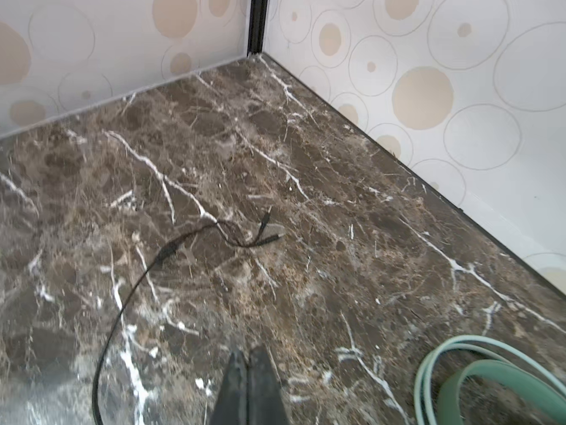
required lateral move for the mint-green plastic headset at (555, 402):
right
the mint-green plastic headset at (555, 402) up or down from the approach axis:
down
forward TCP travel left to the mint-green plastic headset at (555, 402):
11.6 centimetres
